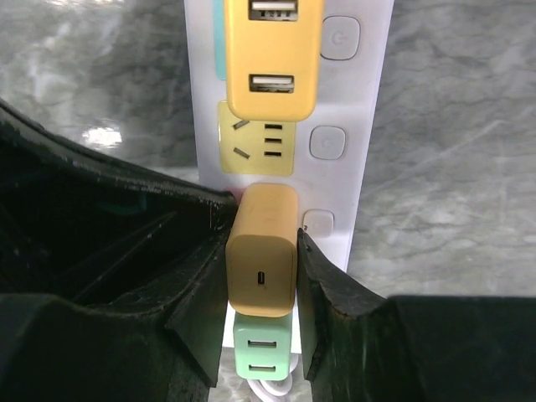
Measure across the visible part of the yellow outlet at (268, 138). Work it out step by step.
True size ≈ 3.3 cm
Edges: (219, 137), (295, 140)
Size in the image = √((295 − 219)² + (140 − 137)²) = 76 px
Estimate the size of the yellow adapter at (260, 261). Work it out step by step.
True size ≈ 5.8 cm
Edges: (260, 316), (262, 183)
Size in the image = √((262 − 260)² + (316 − 183)²) = 133 px
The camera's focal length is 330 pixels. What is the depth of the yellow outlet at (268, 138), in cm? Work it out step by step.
Depth = focal length × true size / size in the image = 330 × 3.3 / 76 = 14.3 cm
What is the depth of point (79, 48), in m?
0.161
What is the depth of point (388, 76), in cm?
15.7
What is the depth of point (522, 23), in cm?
14.3
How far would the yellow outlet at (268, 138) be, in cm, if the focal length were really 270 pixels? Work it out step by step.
Depth = focal length × true size / size in the image = 270 × 3.3 / 76 = 11.7 cm
